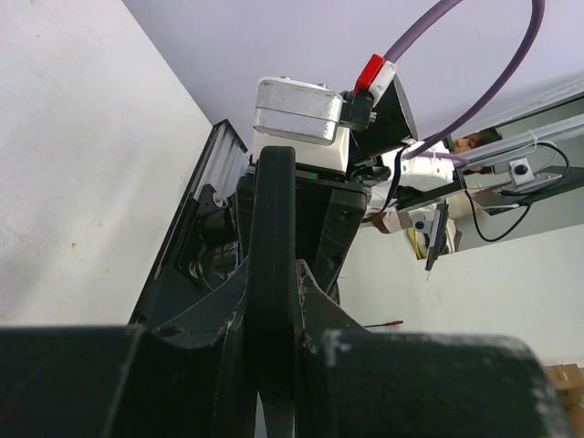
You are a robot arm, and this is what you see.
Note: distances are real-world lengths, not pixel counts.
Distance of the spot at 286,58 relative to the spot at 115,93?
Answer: Around 347 mm
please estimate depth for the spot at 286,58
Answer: Around 720 mm
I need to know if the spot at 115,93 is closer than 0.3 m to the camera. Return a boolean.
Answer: False
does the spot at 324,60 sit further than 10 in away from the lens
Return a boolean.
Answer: True
